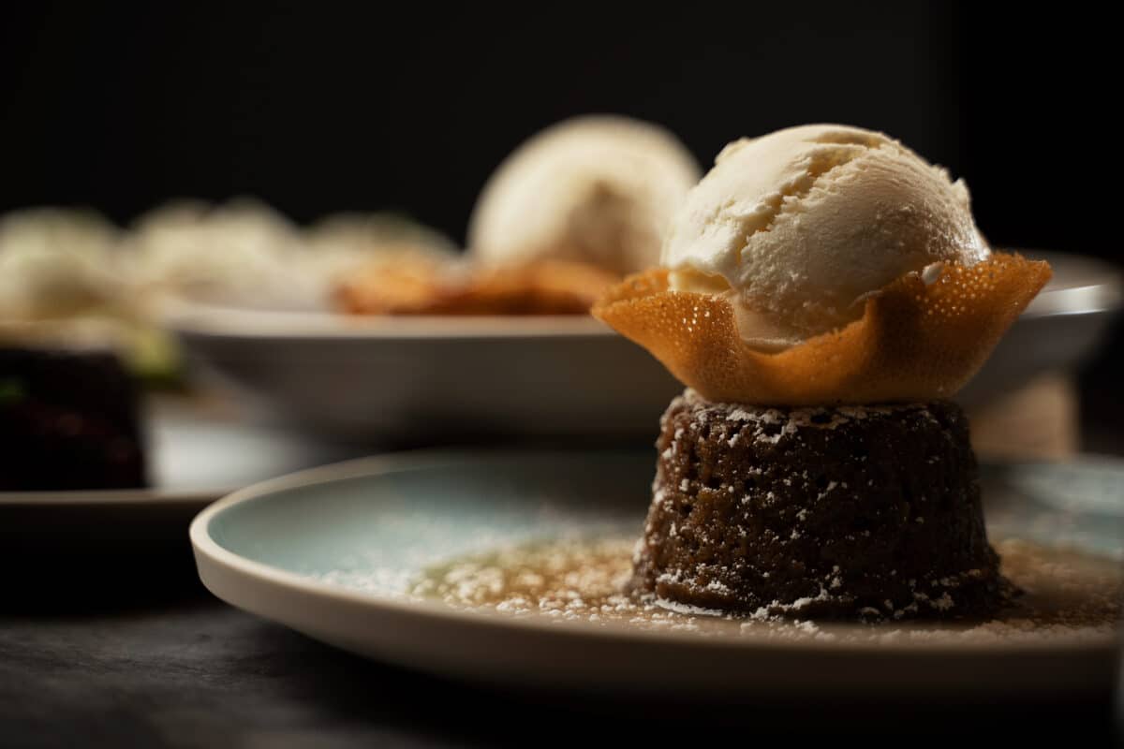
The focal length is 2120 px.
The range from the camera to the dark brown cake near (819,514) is 408 millimetres.
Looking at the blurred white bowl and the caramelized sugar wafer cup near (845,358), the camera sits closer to the caramelized sugar wafer cup.
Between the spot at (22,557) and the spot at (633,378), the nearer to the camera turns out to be the spot at (22,557).
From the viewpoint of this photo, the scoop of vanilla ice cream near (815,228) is 411 millimetres away.
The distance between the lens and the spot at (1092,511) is 500 millimetres.
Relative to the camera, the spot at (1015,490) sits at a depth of 518 millimetres.
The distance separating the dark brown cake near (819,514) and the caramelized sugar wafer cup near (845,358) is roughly 31 millimetres.
